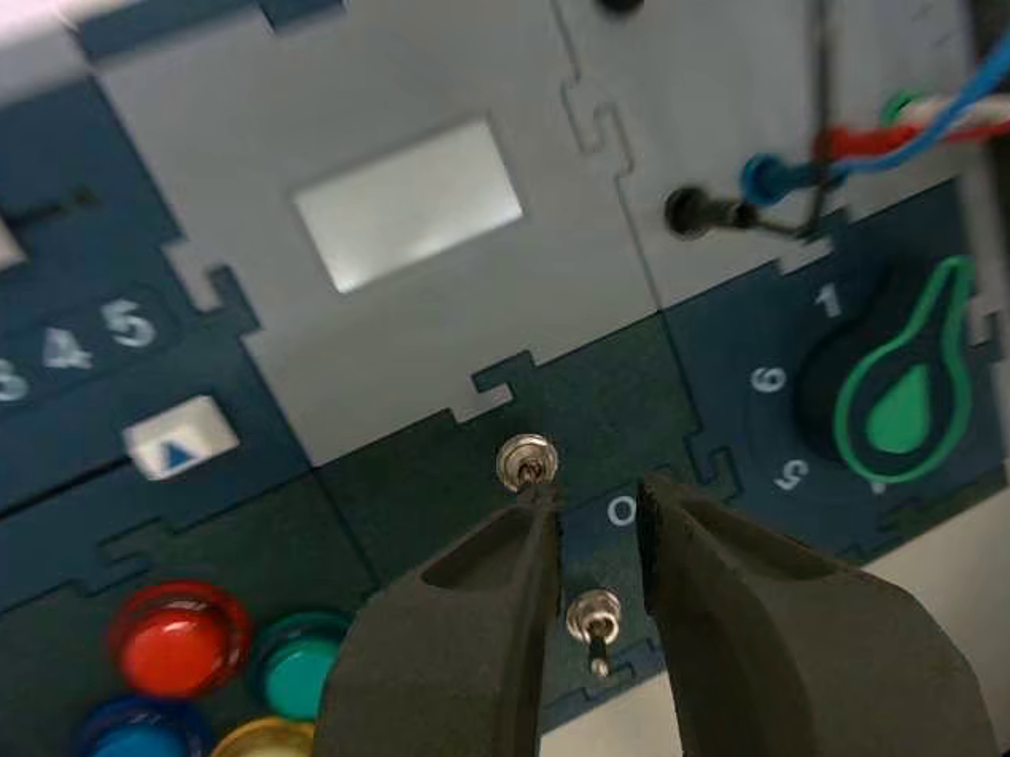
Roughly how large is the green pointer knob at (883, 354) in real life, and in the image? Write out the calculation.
Physical size ≈ 5.7 cm
Endpoints: (883, 283), (883, 482)
Size in pixels = 482 - 283 = 199 px
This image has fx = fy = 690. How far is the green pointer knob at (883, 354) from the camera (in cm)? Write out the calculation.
Depth = focal length * physical size / size in pixels = 690 * 5.7 / 199 = 19.8 cm
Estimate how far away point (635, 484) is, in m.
0.197
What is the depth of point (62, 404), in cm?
15.7
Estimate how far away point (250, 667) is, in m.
0.181
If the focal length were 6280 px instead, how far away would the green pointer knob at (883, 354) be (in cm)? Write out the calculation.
Depth = focal length * physical size / size in pixels = 6280 * 5.7 / 199 = 179.9 cm
